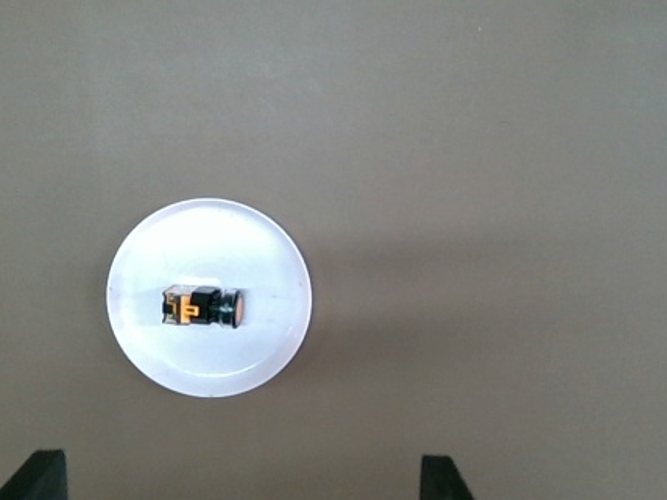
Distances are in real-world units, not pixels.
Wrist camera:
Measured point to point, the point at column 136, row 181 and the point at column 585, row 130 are 41.1 cm apart.
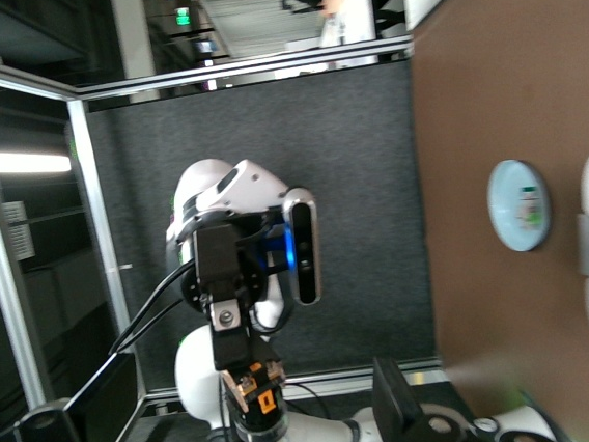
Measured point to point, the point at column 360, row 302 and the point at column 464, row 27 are 99.6 cm apart.
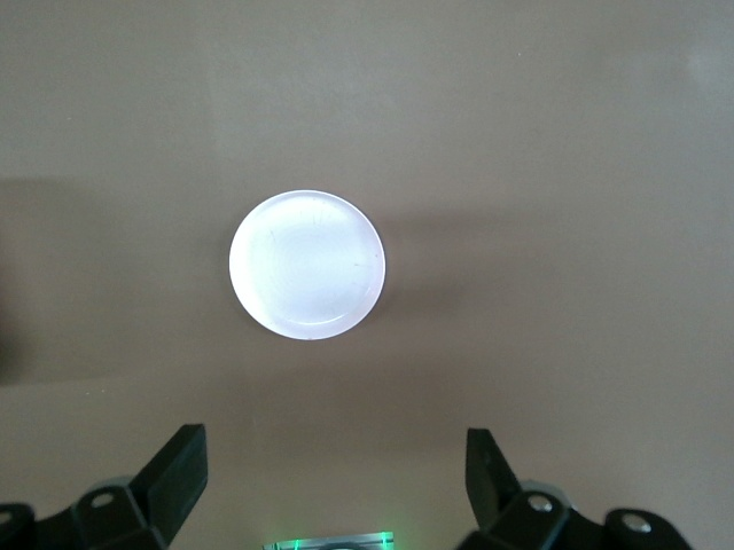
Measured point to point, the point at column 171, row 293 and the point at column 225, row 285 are 6.8 cm apart.
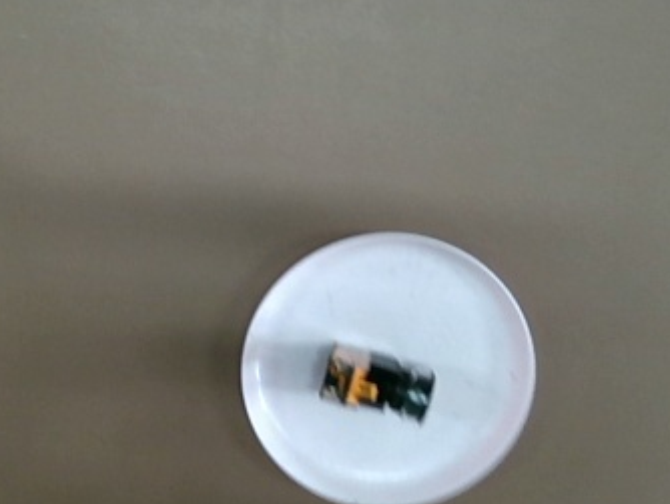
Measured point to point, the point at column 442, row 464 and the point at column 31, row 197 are 32.4 cm apart.
